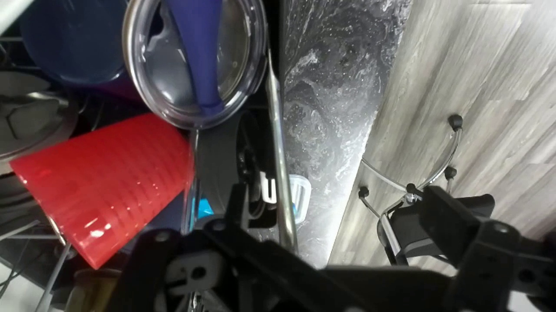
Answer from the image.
Range to the purple handle at (x=197, y=48)?

Roughly 16.5 cm.

What is the distance between the camera and the red cup at (x=117, y=182)?

Roughly 17.7 cm.

how far away is the surface at (x=30, y=108) from the camera in this shot

Roughly 21.0 cm.

